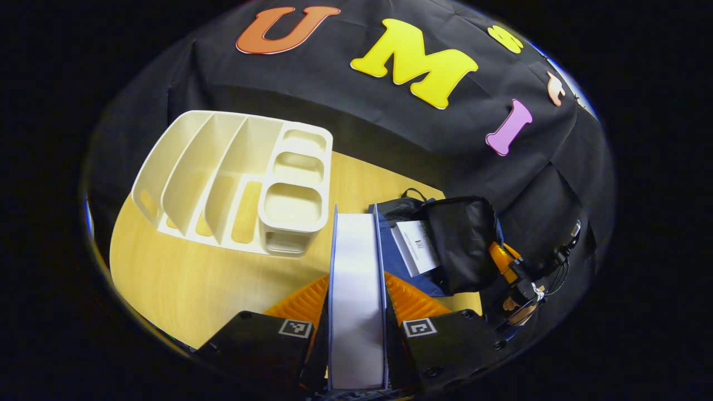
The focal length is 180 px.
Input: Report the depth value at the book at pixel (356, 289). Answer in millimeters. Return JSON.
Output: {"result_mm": 106}
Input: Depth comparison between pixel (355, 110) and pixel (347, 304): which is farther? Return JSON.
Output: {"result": "pixel (355, 110)"}
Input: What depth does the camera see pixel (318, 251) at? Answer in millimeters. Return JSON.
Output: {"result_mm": 361}
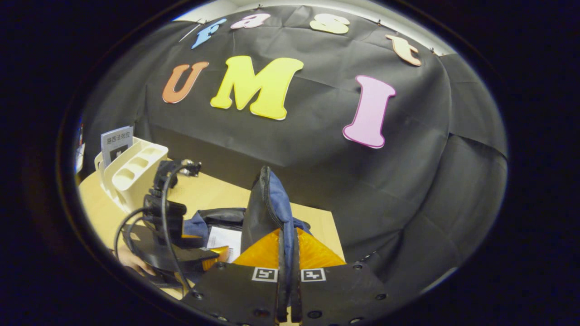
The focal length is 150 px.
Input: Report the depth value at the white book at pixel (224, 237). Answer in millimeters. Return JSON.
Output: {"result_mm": 345}
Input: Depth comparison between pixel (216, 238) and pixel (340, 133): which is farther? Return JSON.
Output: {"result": "pixel (340, 133)"}
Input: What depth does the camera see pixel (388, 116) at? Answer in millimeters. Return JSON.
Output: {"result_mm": 425}
